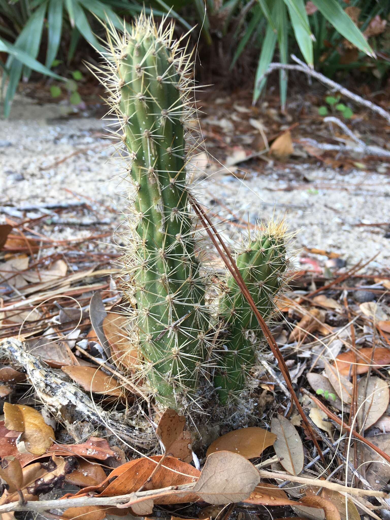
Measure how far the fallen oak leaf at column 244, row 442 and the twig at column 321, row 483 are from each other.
7.4 centimeters
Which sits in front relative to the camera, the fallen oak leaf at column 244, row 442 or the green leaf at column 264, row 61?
The fallen oak leaf
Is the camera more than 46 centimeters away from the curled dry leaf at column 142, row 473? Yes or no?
No
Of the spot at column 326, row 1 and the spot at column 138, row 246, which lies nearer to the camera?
The spot at column 138, row 246
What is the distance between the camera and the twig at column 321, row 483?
36.2 centimeters
